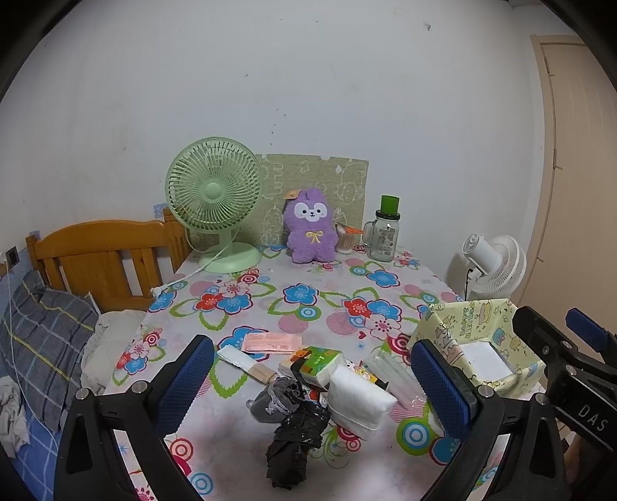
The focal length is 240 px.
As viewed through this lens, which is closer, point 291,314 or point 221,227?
point 291,314

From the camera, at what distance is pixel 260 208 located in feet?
2.294

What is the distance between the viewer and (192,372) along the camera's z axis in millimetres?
85

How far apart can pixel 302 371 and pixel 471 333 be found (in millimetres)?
291

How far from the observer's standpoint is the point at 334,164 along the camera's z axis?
67.2 centimetres

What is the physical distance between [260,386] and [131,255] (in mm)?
690

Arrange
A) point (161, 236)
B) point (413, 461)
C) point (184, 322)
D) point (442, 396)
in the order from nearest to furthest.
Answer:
point (442, 396)
point (413, 461)
point (184, 322)
point (161, 236)

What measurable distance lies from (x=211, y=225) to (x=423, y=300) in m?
0.502

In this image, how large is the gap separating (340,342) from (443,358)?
0.997 ft

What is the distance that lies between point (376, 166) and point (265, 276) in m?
0.485

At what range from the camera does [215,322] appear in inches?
15.62

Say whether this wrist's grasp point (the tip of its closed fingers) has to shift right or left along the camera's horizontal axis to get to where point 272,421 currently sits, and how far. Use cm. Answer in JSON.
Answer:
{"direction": "left", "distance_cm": 4.3}

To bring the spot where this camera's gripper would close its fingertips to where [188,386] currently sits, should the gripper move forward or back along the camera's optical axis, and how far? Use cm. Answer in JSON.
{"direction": "back", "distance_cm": 5.1}

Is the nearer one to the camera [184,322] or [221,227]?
[184,322]

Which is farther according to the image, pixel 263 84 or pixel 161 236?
pixel 161 236

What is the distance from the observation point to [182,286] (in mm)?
495

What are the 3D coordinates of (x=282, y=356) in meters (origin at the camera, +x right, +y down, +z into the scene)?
(-0.043, 0.132, 0.343)

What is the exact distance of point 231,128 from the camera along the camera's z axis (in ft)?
1.880

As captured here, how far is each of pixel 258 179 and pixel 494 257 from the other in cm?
84.5

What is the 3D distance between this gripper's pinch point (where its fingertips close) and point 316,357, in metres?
0.177

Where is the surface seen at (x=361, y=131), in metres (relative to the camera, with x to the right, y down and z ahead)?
(0.158, -0.426, 0.632)

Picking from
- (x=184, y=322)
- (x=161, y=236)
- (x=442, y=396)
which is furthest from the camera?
(x=161, y=236)

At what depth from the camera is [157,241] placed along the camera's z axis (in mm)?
636

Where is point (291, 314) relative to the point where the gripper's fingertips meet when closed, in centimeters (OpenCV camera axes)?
(-3.5, 5.0, 30.6)

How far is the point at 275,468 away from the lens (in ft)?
0.555

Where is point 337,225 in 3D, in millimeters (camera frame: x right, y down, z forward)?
(83, -139, 736)

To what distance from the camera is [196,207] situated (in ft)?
1.461
